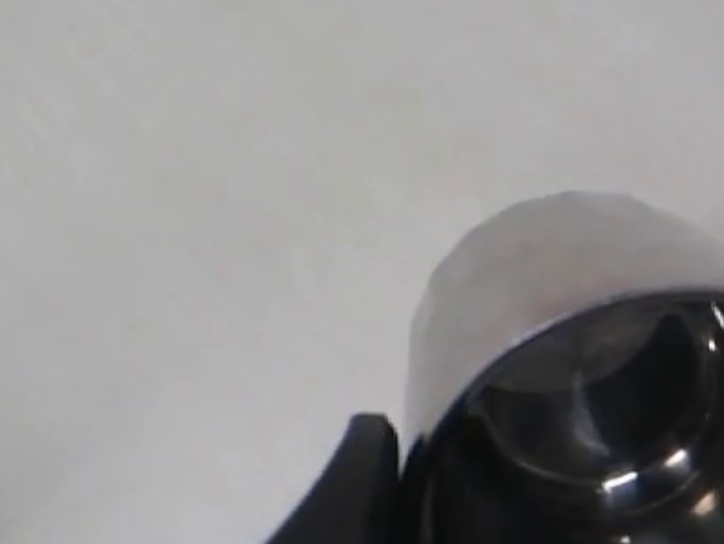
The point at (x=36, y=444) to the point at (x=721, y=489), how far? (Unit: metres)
0.255
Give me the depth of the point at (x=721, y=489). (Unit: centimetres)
15.4
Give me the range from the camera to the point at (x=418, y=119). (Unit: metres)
0.358
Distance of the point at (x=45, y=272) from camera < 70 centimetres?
yes
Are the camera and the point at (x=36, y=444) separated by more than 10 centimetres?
yes
